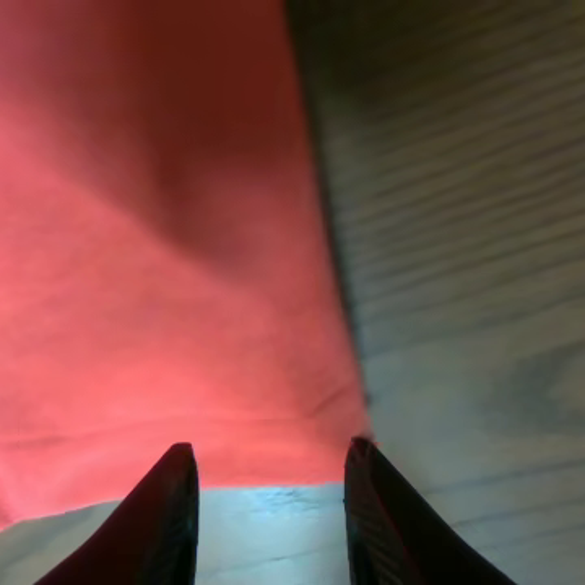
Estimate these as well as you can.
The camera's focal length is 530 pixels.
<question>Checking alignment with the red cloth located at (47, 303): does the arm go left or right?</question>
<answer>Left</answer>
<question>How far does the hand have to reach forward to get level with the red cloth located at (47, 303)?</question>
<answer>3.0 inches</answer>
